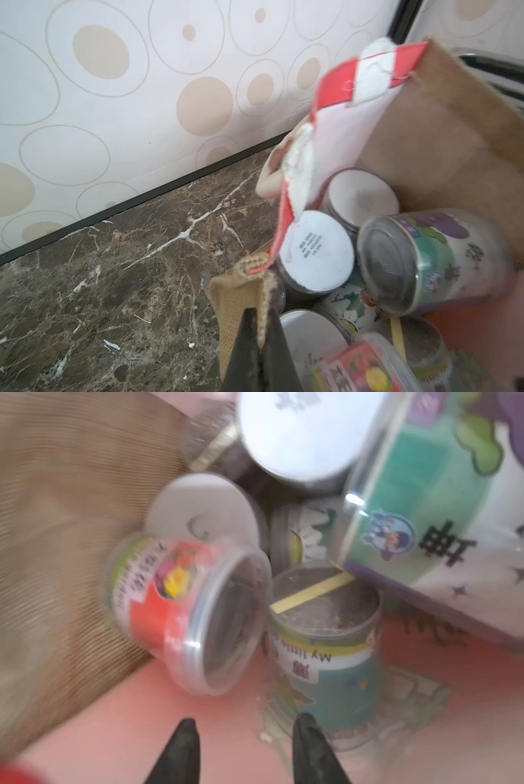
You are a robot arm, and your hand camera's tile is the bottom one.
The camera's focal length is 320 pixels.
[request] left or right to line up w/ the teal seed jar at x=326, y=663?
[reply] That's right.
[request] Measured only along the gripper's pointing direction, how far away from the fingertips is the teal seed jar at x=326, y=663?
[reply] 38 mm.
